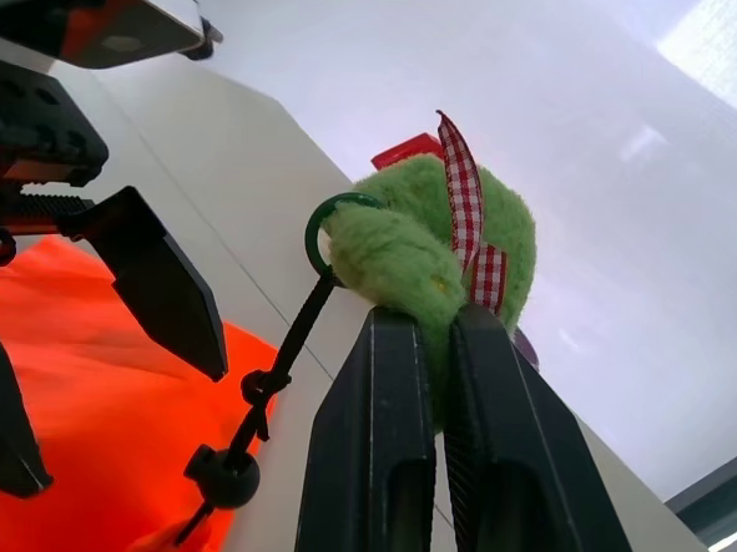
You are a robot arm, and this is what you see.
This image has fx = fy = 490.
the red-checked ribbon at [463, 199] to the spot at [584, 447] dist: 59 mm
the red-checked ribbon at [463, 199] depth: 107 mm
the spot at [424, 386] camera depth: 67 mm
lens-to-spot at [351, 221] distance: 97 mm
